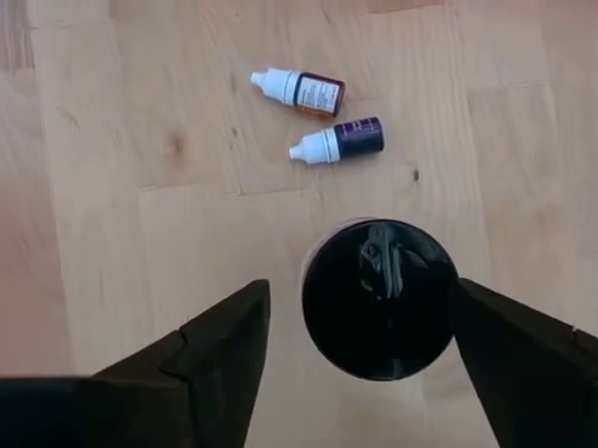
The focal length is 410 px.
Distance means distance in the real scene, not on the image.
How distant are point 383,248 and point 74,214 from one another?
19.0cm

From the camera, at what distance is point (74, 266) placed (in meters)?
0.226

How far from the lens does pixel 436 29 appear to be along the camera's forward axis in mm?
217

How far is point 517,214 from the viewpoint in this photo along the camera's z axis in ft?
0.699

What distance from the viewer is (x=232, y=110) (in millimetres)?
223

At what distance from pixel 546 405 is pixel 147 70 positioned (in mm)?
234

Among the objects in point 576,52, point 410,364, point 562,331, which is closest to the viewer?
point 562,331

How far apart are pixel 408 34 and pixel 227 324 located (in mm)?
201

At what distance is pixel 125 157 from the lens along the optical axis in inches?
8.87

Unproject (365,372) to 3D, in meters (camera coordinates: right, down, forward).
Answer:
(0.018, 0.040, 0.107)

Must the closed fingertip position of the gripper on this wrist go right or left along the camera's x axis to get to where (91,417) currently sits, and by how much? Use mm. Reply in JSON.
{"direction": "left", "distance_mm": 35}

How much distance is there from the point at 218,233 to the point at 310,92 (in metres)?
0.089

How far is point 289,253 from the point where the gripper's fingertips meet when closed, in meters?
0.113

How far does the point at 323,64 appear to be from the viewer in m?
0.220

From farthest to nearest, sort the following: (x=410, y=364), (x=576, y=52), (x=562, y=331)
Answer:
(x=576, y=52) → (x=410, y=364) → (x=562, y=331)

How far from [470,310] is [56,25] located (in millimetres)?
257

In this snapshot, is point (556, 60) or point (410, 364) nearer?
point (410, 364)

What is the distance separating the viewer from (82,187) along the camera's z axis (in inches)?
8.91

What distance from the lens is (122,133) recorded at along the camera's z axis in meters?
0.226

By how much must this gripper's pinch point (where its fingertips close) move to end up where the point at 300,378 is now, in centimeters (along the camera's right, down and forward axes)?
(-1.5, 6.5, 10.9)

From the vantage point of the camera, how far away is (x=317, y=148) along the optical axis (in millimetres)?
206

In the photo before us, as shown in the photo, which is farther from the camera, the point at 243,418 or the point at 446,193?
the point at 446,193

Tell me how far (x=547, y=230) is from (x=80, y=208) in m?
0.256

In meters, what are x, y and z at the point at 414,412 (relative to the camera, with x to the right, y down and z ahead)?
(0.063, 0.103, 0.214)

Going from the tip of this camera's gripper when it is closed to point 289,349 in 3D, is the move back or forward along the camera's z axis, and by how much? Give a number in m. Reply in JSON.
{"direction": "forward", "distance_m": 0.110}

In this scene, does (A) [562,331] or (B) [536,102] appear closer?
(A) [562,331]

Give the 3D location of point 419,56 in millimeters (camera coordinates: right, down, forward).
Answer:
(66, -92, 218)
